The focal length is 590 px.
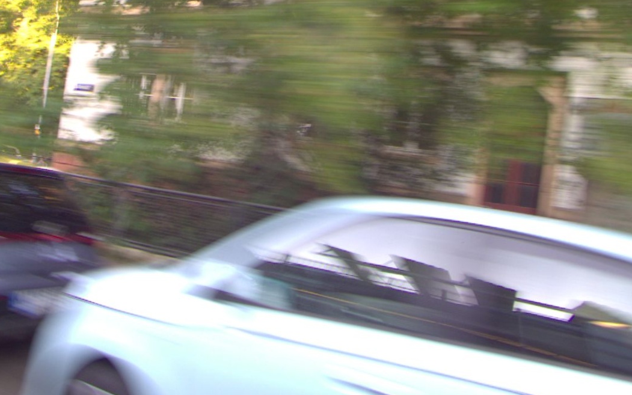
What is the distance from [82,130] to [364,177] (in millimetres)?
5033

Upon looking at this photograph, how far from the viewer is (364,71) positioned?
265cm

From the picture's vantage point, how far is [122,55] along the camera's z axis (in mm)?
3108

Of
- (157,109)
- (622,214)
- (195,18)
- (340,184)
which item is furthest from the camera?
(622,214)

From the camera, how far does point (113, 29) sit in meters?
3.07

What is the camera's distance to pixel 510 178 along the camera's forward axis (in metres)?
12.9

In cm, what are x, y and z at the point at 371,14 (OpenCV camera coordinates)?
(26, -87, 296)

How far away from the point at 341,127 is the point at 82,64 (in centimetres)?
141

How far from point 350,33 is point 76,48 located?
1430 mm

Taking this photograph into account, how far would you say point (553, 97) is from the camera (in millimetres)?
4368

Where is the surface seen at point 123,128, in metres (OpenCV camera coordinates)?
(-1.01, -0.35, 2.99)

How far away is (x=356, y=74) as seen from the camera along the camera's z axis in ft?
8.70

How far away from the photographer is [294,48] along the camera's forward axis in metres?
2.78

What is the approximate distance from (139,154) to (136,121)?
18cm

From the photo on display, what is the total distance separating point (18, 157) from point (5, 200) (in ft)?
2.16

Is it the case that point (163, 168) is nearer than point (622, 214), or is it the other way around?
point (163, 168)

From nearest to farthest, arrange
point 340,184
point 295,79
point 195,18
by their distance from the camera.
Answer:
point 295,79 → point 195,18 → point 340,184

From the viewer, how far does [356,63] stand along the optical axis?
9.10ft

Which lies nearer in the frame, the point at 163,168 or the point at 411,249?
the point at 411,249

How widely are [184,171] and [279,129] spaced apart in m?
0.58

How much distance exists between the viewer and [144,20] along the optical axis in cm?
344

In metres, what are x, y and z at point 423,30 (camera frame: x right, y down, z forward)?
(0.80, -1.23, 4.64)

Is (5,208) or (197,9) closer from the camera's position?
(5,208)
